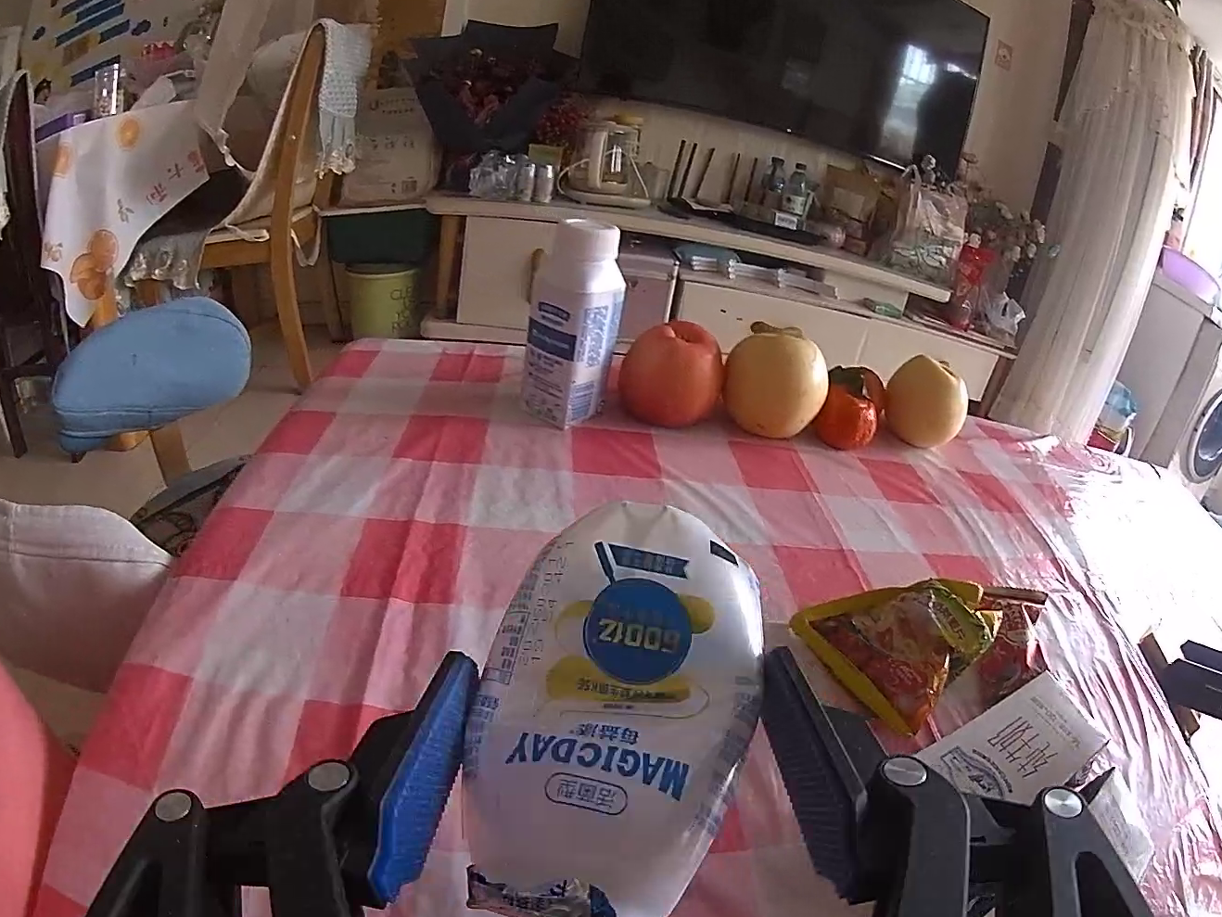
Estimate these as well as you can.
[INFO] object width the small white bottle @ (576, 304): 5.8 cm
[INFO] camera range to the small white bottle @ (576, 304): 32.9 cm
